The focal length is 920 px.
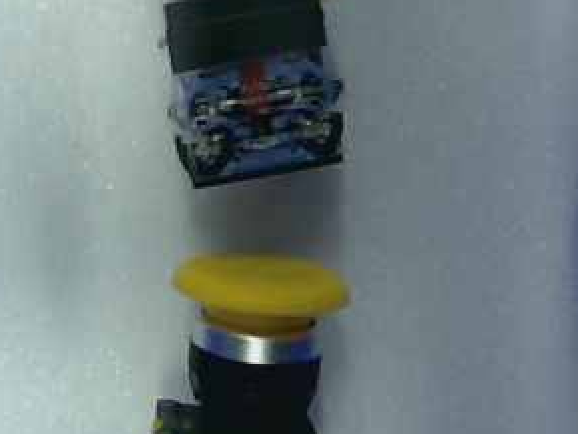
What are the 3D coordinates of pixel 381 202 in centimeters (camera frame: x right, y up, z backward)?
(2.2, 0.4, -22.6)

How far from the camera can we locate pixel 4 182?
0.712 ft

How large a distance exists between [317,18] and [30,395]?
115 mm

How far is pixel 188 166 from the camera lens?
19.6 cm

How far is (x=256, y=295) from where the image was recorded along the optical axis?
0.197m

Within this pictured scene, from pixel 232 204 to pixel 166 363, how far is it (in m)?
0.043

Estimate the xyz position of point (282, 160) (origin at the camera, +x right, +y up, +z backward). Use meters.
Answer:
(-0.002, 0.012, -0.194)

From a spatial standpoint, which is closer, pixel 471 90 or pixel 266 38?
pixel 266 38

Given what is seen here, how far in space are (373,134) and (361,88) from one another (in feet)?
0.037

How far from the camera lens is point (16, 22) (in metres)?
0.212

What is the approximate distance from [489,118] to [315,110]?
0.052m

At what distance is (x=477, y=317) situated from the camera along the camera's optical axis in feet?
0.756

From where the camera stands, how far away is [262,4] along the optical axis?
188mm

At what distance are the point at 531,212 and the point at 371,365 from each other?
53mm

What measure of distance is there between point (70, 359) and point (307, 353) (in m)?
0.062

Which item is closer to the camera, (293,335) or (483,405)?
(293,335)

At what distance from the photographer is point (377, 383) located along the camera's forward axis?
231 millimetres

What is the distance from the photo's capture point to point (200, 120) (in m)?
0.191

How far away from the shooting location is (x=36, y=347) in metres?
0.223

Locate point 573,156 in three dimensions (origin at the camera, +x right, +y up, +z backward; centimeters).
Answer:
(6.6, 1.4, -22.7)

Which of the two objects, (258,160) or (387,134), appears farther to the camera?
(387,134)
